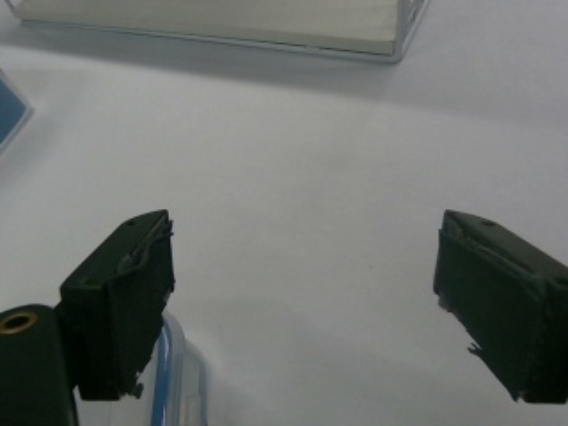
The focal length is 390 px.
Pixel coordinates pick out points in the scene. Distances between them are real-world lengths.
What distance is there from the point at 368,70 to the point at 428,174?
0.304 feet

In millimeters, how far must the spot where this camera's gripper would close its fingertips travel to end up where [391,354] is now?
77

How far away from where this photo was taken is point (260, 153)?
0.756 ft

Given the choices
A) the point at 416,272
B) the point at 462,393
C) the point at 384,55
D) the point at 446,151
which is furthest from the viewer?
the point at 384,55

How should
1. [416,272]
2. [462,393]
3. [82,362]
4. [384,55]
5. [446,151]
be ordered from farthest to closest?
[384,55] → [446,151] → [416,272] → [462,393] → [82,362]

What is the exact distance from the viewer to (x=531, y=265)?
0.071m

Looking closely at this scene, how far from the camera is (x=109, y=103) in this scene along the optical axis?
0.287 m

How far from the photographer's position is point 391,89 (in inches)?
9.50

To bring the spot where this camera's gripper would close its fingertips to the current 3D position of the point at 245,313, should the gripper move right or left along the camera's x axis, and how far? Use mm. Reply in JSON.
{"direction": "left", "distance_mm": 23}

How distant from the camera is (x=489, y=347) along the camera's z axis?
0.080m

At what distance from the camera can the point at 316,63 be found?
26.8cm

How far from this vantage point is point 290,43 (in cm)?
27.3

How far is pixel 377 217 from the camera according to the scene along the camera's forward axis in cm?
19.3

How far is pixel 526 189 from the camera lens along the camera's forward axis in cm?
18.8

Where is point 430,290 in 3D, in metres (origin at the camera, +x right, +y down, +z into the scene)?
(0.063, 0.033, 0.169)

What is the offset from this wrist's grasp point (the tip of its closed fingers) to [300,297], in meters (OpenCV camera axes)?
(0.003, 0.032, 0.064)

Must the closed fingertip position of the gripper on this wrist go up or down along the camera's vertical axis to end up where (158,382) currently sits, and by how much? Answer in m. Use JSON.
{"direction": "down", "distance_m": 0.045}

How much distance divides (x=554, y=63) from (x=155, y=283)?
258 millimetres

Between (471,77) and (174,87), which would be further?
(174,87)

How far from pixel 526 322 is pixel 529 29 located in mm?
252

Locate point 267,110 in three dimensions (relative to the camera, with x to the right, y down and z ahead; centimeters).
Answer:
(-1.1, -6.6, 25.0)

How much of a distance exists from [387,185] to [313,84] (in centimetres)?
9.6

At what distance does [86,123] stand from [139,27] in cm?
10.7

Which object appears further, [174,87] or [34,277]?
[174,87]

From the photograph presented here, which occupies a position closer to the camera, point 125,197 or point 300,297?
point 300,297

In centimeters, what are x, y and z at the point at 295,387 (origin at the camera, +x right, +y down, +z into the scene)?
(0.4, 7.1, 15.6)
